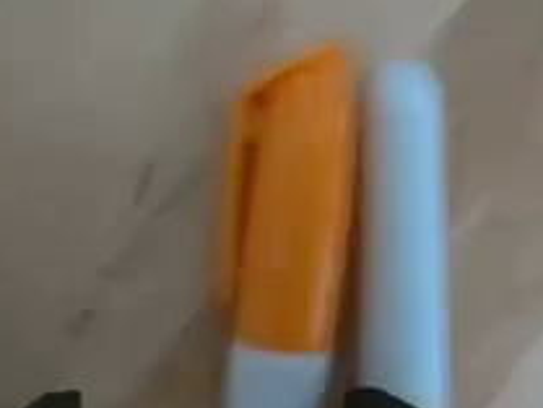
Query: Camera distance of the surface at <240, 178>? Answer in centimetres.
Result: 11.0 centimetres.
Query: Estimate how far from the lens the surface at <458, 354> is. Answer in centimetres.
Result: 12.8 centimetres.
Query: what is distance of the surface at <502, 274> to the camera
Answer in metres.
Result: 0.130 metres.
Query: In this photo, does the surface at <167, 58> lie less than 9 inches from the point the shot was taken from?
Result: Yes.
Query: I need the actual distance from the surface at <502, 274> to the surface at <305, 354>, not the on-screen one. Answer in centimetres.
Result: 3.7 centimetres.
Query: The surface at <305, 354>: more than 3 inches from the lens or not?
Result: Yes.
